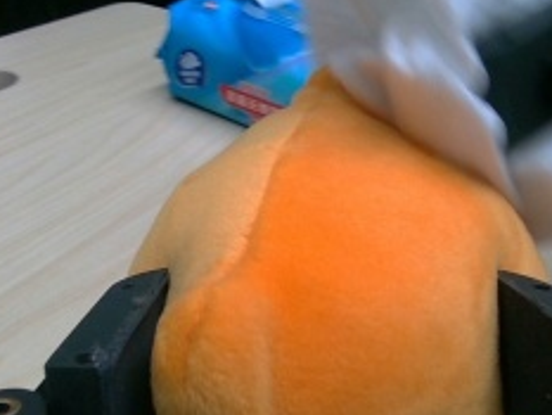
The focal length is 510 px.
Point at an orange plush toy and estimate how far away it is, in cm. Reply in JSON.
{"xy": [337, 342], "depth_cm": 7.2}
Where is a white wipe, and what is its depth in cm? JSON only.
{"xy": [418, 67], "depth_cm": 8.8}
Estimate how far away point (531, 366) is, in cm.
8.0
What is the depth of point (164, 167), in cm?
33.3
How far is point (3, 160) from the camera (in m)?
0.331
